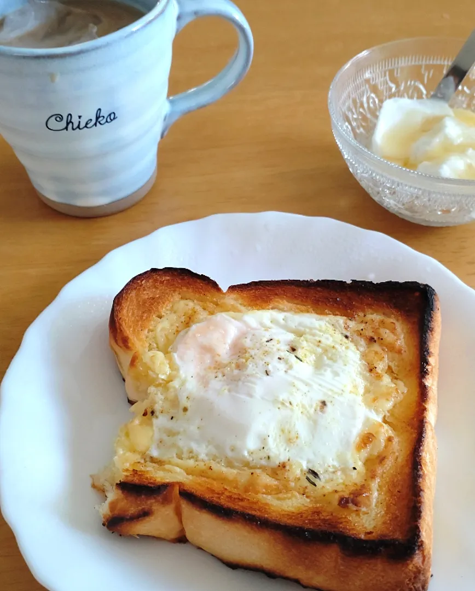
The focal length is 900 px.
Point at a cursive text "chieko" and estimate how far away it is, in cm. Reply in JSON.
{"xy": [79, 123], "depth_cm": 38.7}
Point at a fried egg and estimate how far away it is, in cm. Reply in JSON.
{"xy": [265, 393], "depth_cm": 34.0}
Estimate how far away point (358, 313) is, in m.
0.384
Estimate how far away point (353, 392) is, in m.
0.346
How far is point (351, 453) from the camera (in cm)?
33.1
